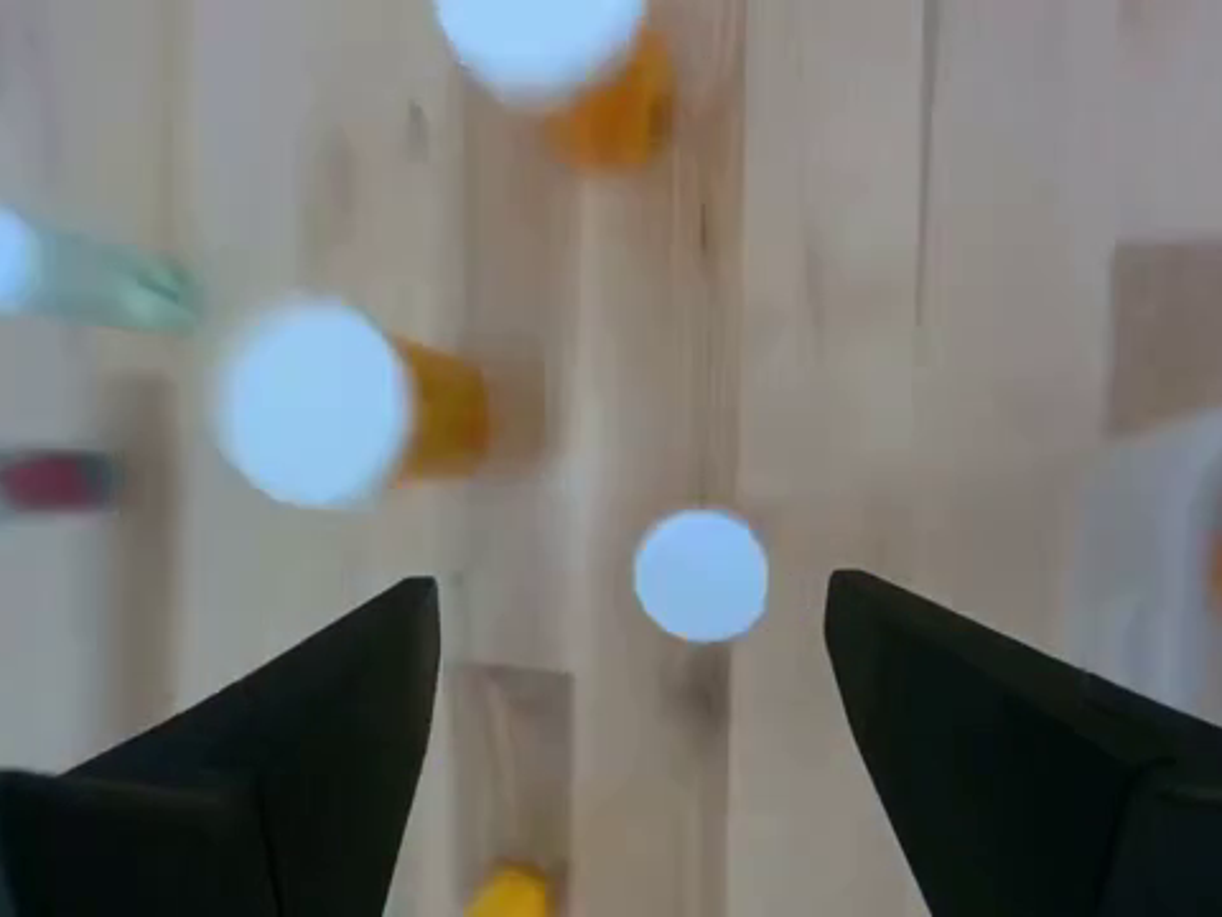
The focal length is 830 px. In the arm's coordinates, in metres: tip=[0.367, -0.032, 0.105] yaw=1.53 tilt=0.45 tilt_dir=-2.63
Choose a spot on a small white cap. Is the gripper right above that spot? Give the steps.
Small white cap: pixel (701, 574)
Going straight down, the gripper lands at: (673, 571)
Error right in the image ≈ 0.006 m
Error up in the image ≈ -0.001 m
Image right, in the arm's axes = (cos(yaw), sin(yaw)) = (cos(1.53), sin(1.53)) = (0.041, 0.999)
Image up, in the arm's axes = (-sin(yaw), cos(yaw)) = (-0.999, 0.041)
Move = error right × image right + error up × image up = 0.006 × (0.041, 0.999) + (-0.001) × (-0.999, 0.041) = (0.001, 0.006) m
Target = tip + move = (0.367, -0.032) + (0.001, 0.006) = (0.368, -0.026) m
Distance to move = √(0.001² + 0.006²) = 0.006 m
Lined up (within 0.02 m)? 0.006 < 0.02, so yes
